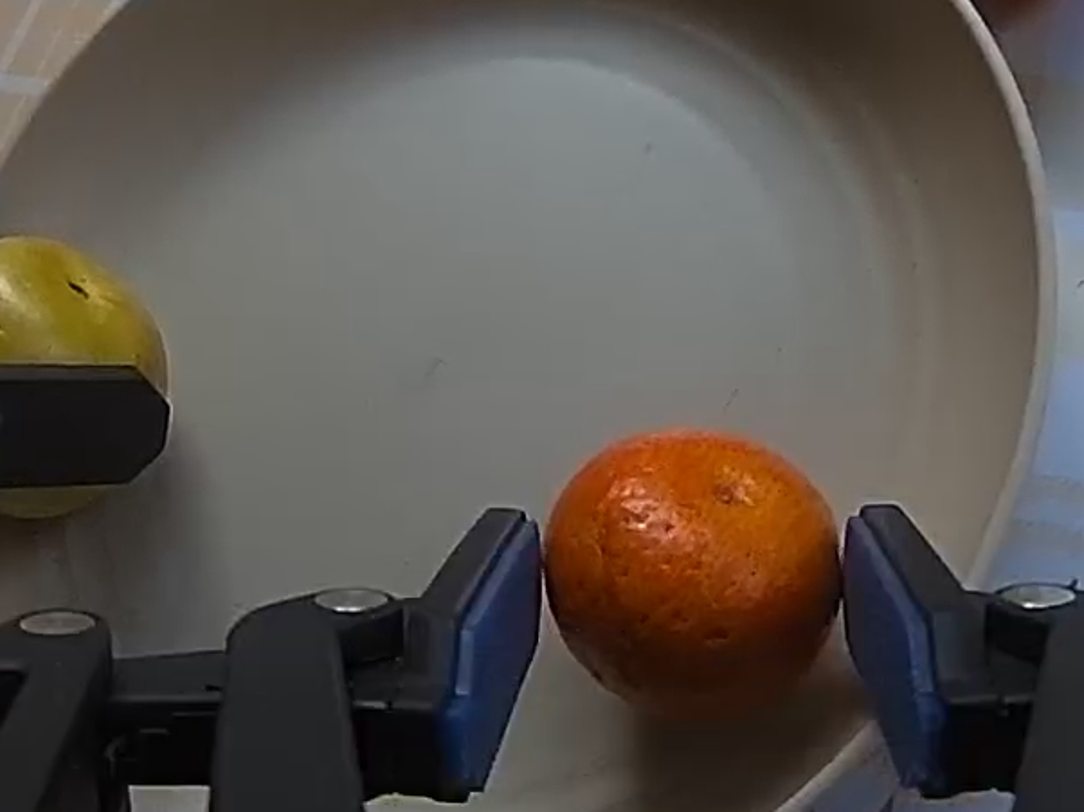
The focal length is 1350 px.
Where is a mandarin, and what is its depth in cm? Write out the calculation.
Location: (694, 569)
Endpoints: (687, 717), (696, 431)
Size in pixels = sqrt((696 - 687)^2 + (717 - 431)^2) = 286 px
Actual size: about 3.1 cm
Distance = focal length * actual size / size in pixels = 1350 * 3.1 / 286 = 14.6 cm
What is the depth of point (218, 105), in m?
0.256
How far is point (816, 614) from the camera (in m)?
0.138
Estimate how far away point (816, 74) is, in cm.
22.3
